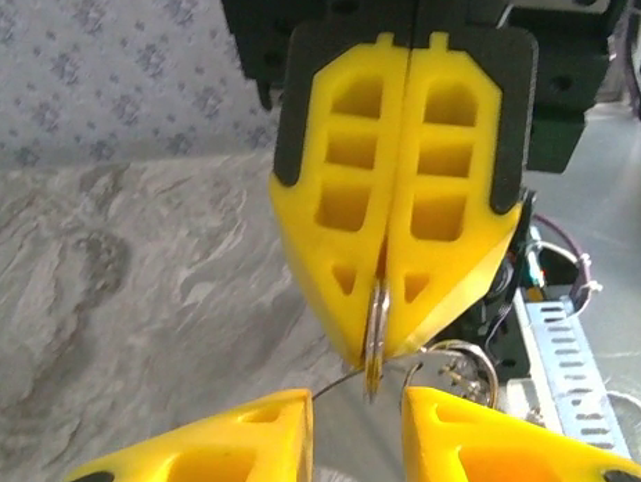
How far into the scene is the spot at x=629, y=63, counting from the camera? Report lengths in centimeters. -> Looks like 62.6 cm.
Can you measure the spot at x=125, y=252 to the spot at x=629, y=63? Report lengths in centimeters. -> That's roughly 62.1 cm.
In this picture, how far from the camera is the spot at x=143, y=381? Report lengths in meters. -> Its depth is about 0.455 m.
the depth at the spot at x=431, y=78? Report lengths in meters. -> Somewhere near 0.110 m.
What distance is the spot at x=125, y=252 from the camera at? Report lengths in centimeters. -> I'd say 57.6 cm.
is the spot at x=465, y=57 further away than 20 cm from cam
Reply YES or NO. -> NO.
